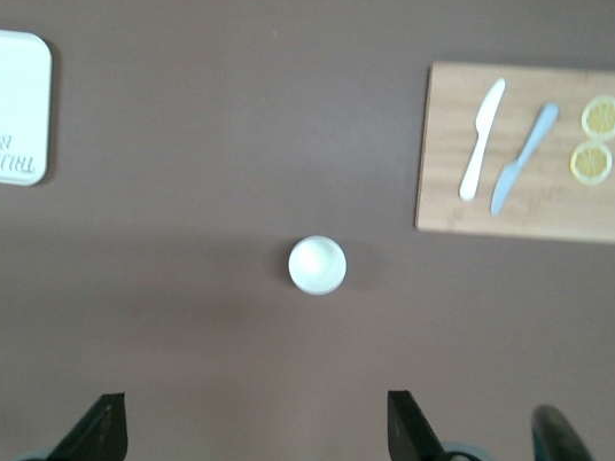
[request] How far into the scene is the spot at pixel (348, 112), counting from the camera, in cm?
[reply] Approx. 66 cm
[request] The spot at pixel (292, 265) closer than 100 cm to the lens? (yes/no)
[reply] Yes
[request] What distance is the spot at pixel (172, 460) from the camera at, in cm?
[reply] Approx. 72 cm
